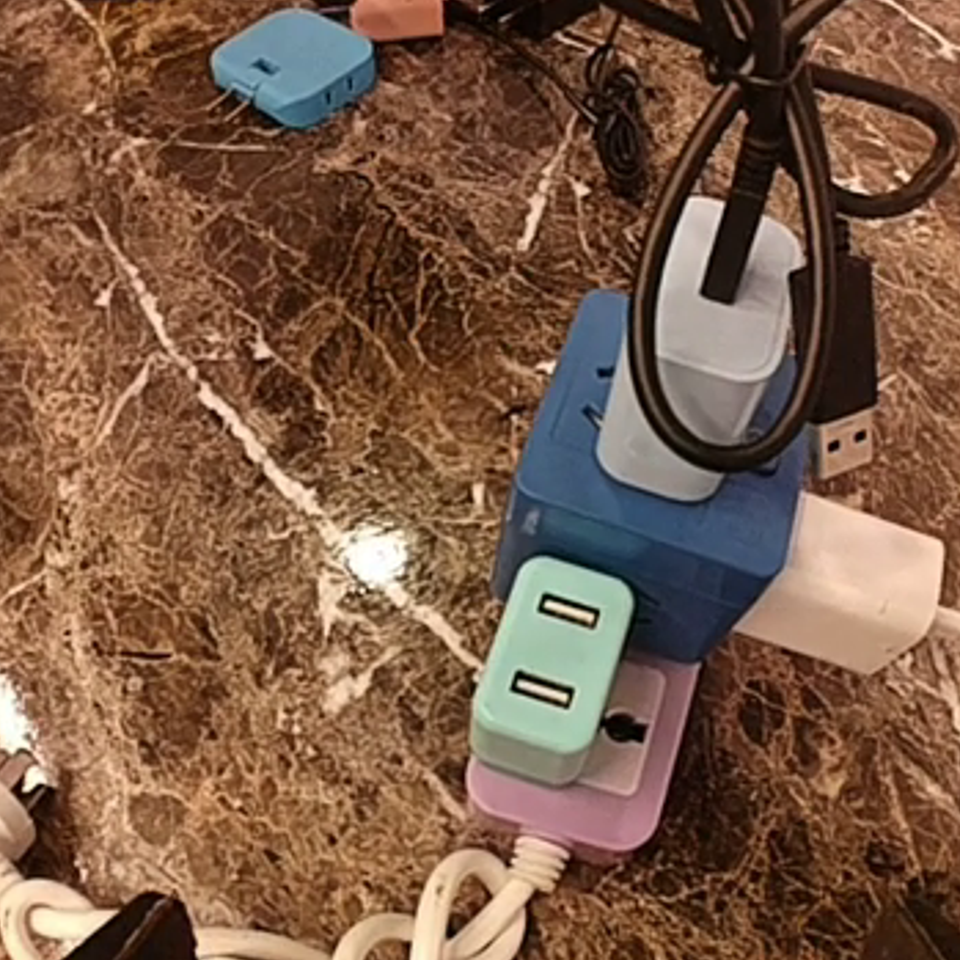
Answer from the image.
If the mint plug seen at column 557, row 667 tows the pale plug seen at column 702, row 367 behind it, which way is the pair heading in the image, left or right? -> left
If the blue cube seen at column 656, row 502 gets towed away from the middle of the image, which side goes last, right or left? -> left
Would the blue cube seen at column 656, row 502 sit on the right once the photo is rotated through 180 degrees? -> no
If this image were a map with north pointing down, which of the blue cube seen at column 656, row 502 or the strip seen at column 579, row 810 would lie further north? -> the strip
